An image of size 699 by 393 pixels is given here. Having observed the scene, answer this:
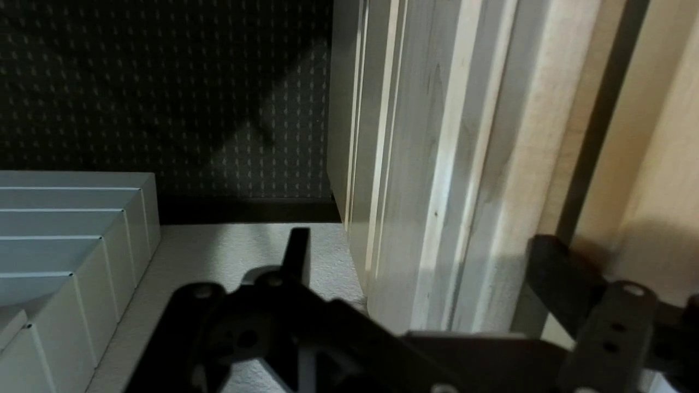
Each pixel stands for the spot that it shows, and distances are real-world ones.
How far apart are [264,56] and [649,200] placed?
2.433ft

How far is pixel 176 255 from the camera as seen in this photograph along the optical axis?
68.1 centimetres

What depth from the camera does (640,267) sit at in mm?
124

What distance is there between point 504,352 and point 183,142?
2.710ft

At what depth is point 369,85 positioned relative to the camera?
0.389m

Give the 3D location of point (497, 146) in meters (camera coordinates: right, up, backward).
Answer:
(0.058, 0.021, -0.158)

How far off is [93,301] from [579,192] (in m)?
0.489

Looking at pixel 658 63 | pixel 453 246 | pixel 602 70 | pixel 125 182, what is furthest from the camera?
pixel 125 182

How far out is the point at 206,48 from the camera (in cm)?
74.7

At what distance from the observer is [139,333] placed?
51.0 centimetres

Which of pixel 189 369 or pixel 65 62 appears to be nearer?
pixel 189 369

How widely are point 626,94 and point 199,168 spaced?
823 millimetres

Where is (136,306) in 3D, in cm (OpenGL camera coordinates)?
(-29.4, -15.0, -55.5)

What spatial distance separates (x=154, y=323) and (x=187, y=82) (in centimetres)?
46.0

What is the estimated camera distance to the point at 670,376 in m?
0.114

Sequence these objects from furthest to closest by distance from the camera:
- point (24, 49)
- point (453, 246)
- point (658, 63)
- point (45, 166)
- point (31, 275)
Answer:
point (45, 166), point (24, 49), point (31, 275), point (453, 246), point (658, 63)

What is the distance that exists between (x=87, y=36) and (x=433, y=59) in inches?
29.41

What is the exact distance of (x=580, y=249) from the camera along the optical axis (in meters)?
0.141

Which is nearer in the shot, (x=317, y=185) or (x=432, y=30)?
(x=432, y=30)

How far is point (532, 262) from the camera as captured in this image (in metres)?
0.158

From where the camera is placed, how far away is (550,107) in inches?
5.50

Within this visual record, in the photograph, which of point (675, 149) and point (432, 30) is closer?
point (675, 149)

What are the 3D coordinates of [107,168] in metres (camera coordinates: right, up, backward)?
(-0.495, 0.061, -0.819)
